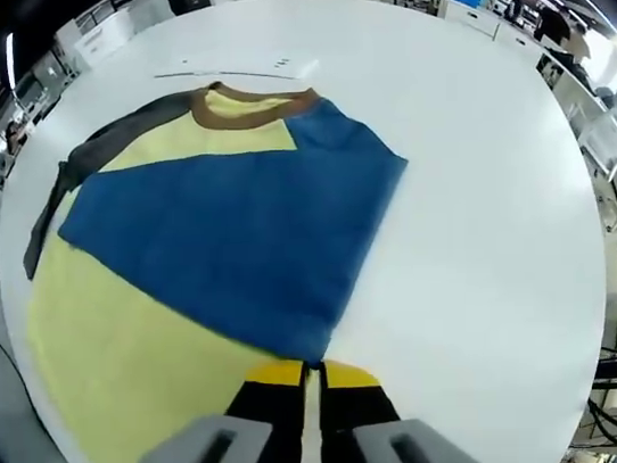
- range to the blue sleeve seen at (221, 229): 5.8 inches
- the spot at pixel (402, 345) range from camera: 4.7 inches
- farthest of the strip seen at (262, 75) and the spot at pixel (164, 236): the strip seen at (262, 75)
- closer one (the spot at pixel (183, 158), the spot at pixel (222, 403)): the spot at pixel (222, 403)
